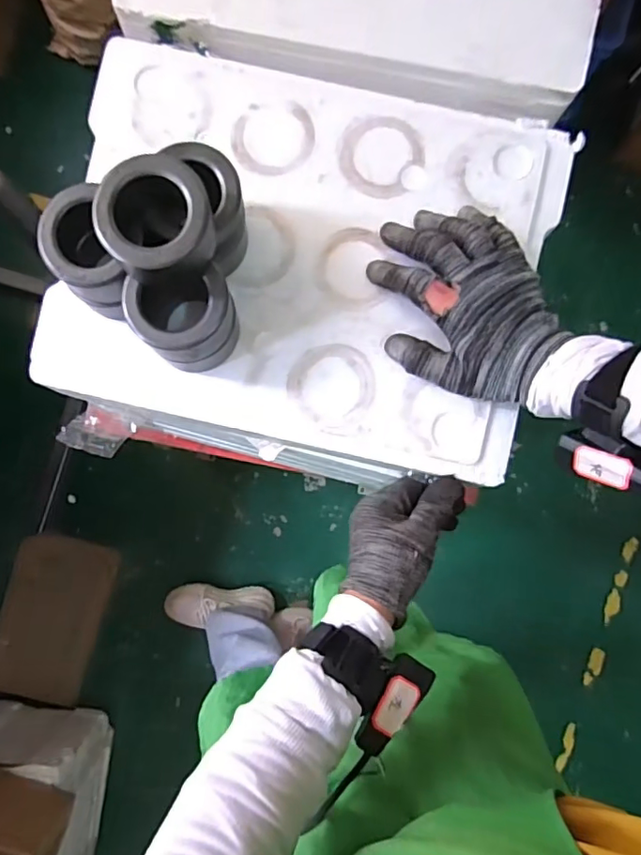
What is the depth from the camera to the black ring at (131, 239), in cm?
34.3
